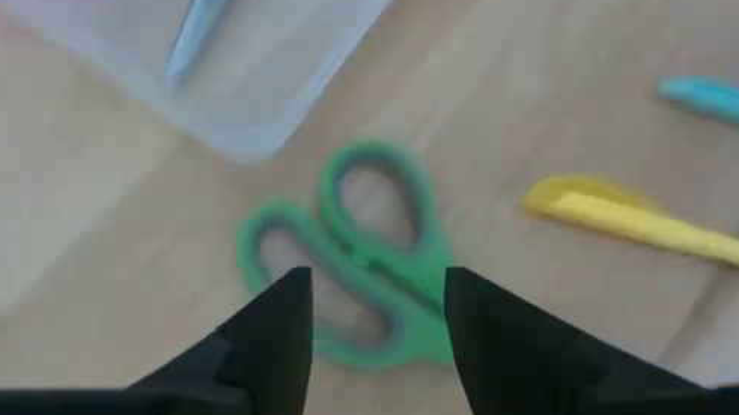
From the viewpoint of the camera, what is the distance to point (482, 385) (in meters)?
0.087

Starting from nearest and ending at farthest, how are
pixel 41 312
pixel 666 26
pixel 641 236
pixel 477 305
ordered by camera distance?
pixel 477 305 → pixel 41 312 → pixel 641 236 → pixel 666 26

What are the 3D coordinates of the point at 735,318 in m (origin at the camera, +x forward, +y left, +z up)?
(0.196, -0.140, -0.043)

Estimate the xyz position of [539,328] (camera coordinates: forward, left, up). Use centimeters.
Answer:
(7.6, -2.6, -1.9)

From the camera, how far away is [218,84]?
0.178m

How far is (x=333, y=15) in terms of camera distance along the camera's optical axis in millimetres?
192

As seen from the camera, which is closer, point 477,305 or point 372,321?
point 477,305

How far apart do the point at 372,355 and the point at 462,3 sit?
14.5 cm

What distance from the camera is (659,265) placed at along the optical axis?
0.195 m

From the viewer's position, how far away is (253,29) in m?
0.184

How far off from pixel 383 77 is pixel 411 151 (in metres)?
0.032

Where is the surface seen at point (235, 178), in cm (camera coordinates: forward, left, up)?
(17.5, 4.9, 1.1)

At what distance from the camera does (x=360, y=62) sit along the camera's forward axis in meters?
0.192

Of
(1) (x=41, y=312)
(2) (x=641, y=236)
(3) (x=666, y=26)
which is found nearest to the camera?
(1) (x=41, y=312)

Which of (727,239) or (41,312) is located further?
(727,239)

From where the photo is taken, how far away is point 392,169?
7.30 inches

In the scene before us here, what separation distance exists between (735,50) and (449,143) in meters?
0.137

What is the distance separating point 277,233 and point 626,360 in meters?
0.126

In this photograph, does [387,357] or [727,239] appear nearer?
[387,357]

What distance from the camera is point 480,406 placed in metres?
0.089

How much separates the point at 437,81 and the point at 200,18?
9.3 centimetres

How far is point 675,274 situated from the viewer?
195 millimetres
